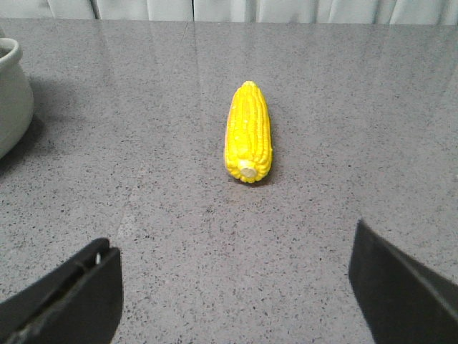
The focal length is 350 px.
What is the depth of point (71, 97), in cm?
50.4
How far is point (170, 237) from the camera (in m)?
0.329
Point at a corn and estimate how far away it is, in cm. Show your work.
Pixel: (248, 142)
Edge pixels: (226, 130), (269, 133)
Apparent size = √((269 - 226)² + (133 - 130)²) = 43 px
Real size ≈ 4.8 cm
Depth = focal length × real size / apparent size = 350 × 4.8 / 43 = 39.1 cm
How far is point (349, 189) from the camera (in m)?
0.374
